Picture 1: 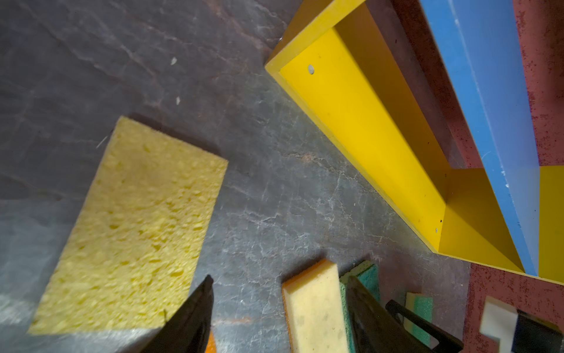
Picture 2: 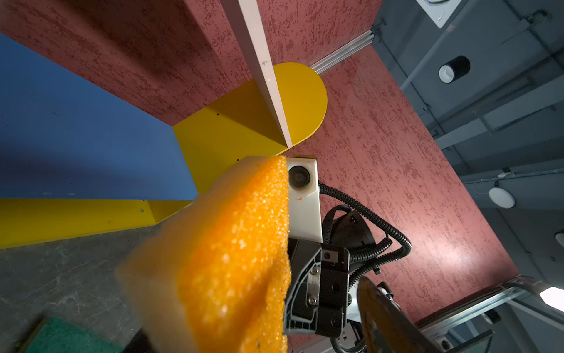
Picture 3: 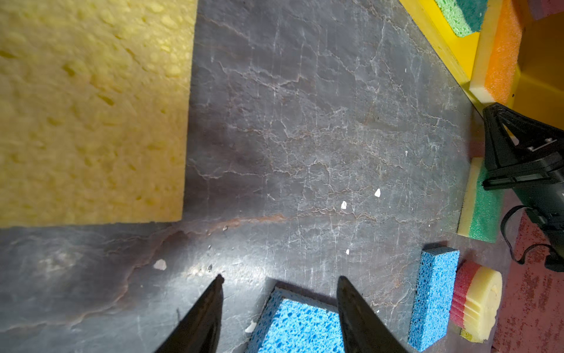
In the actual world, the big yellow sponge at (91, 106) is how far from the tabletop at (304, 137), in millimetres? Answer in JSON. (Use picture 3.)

{"answer_mm": 118}

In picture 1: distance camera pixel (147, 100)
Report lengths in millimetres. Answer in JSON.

{"answer_mm": 148}

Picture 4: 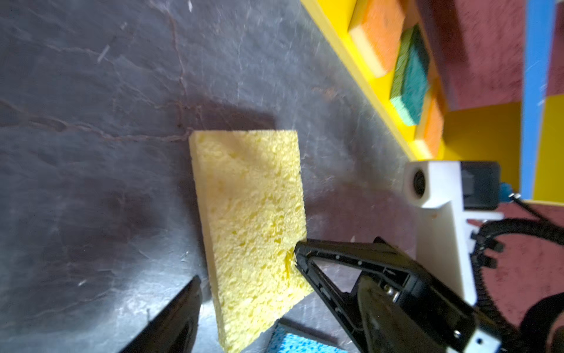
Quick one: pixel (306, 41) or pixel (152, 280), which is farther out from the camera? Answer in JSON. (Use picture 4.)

{"answer": "pixel (306, 41)"}

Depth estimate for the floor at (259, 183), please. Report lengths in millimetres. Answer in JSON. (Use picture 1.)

{"answer_mm": 200}

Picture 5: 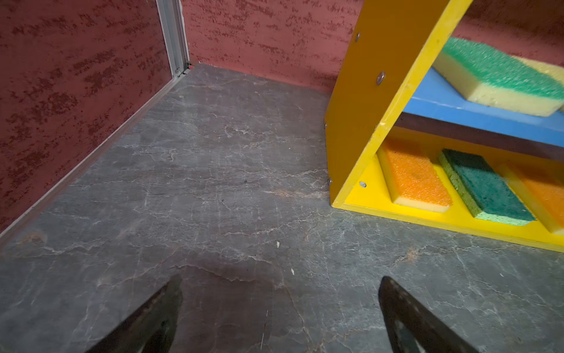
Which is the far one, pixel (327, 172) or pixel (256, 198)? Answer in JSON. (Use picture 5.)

{"answer": "pixel (327, 172)"}

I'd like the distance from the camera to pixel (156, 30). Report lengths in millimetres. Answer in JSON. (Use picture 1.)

{"answer_mm": 152}

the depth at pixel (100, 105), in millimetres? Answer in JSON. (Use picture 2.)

{"answer_mm": 330}

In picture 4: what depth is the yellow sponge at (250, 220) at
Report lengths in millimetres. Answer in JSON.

{"answer_mm": 121}

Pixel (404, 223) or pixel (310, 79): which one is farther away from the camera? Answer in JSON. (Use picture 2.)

{"answer": "pixel (404, 223)"}

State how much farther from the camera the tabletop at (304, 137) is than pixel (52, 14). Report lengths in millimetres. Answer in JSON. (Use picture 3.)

{"answer_mm": 79}

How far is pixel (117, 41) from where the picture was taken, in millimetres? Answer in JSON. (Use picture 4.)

{"answer_mm": 101}

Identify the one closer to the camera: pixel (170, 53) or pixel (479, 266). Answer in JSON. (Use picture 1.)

{"answer": "pixel (170, 53)"}

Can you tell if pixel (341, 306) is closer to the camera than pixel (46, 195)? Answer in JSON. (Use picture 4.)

{"answer": false}

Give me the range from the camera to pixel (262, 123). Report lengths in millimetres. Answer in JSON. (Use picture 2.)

{"answer_mm": 495}

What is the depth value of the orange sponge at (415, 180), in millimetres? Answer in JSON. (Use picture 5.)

{"answer_mm": 261}

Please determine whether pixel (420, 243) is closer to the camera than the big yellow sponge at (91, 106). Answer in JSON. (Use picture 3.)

{"answer": false}

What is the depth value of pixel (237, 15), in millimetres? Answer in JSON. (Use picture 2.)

{"answer_mm": 154}

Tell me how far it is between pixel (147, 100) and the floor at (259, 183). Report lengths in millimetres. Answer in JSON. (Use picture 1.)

{"answer_mm": 112}

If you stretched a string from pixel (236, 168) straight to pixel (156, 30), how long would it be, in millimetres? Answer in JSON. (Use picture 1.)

{"answer_mm": 117}

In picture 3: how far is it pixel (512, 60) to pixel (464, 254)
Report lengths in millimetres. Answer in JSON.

{"answer_mm": 281}

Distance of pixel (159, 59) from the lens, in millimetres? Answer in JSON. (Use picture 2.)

{"answer_mm": 497}

